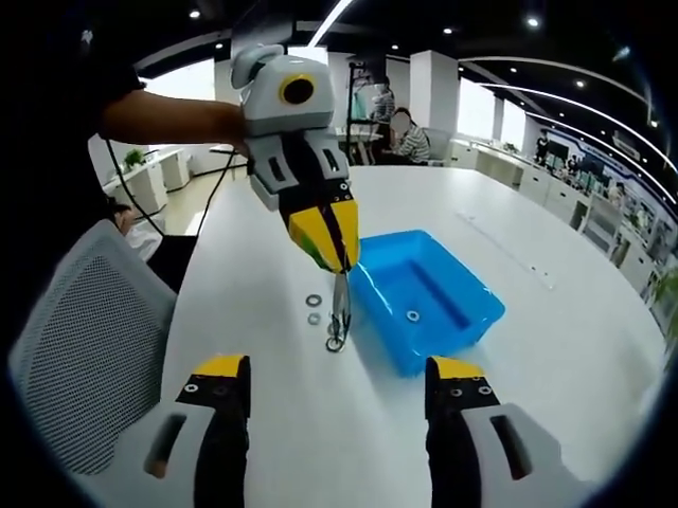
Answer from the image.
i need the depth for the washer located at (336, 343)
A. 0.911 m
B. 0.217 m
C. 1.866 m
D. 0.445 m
B
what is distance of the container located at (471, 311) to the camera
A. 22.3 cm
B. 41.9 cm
A
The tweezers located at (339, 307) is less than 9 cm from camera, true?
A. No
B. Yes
A
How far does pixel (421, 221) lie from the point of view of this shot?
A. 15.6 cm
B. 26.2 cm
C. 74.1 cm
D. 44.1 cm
D
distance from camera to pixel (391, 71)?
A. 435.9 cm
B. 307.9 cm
B
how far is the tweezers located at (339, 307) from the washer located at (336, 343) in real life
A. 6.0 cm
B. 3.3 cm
A
